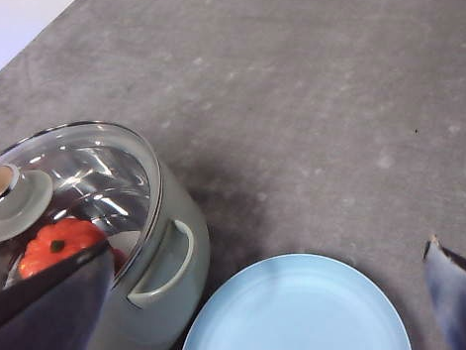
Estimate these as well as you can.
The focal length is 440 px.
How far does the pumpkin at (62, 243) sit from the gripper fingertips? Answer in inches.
13.1 in
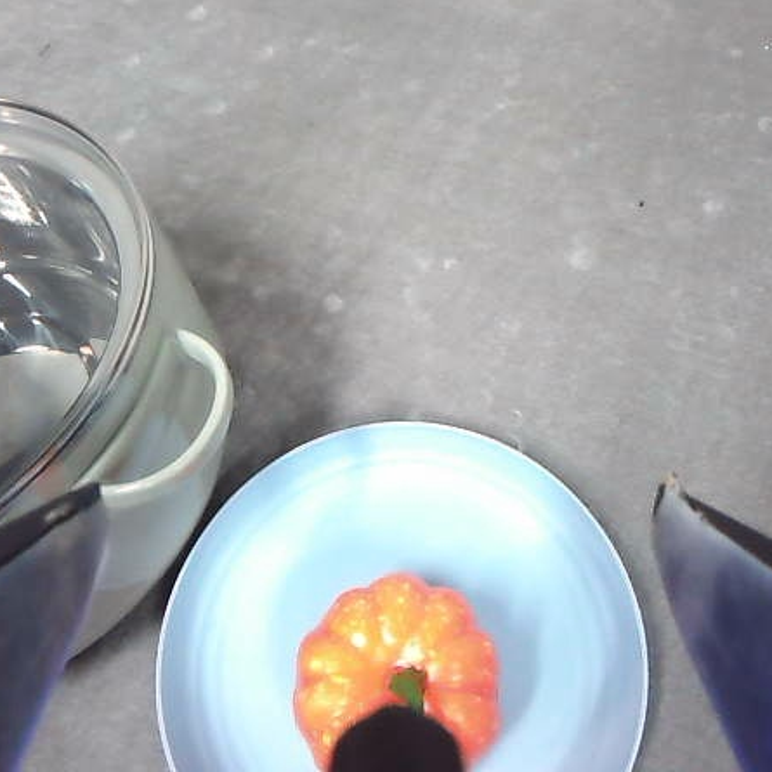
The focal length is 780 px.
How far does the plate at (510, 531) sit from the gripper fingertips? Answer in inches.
9.4 in
